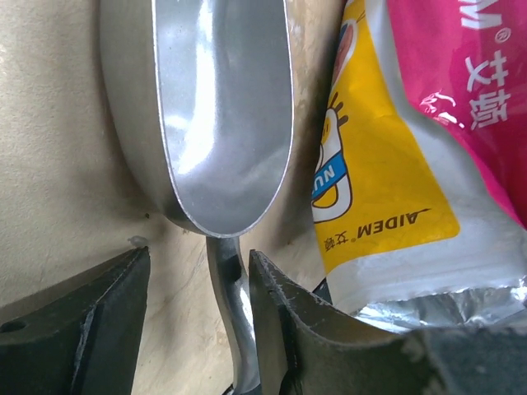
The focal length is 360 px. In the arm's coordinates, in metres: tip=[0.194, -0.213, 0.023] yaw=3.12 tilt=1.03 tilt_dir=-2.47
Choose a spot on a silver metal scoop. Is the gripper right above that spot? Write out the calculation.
Silver metal scoop: at (197, 55)
Where the gripper would land: (197, 258)
Error right in the picture ≈ 0.018 m
Error up in the picture ≈ 0.082 m
Picture right, in the arm's axes = (cos(yaw), sin(yaw)) = (cos(3.12), sin(3.12)) = (-1.000, 0.022)
Picture up, in the arm's axes = (-sin(yaw), cos(yaw)) = (-0.022, -1.000)
Move = error right · picture right + error up · picture up = 0.018 · (-1.000, 0.022) + 0.082 · (-0.022, -1.000) = (-0.020, -0.082) m
Goal = tip + move = (0.194, -0.213) + (-0.020, -0.082) = (0.174, -0.295) m
Length of the move = √((-0.020)² + (-0.082)²) = 0.084 m
Lined up (within 0.02 m)? 0.084 ≥ 0.02, so no
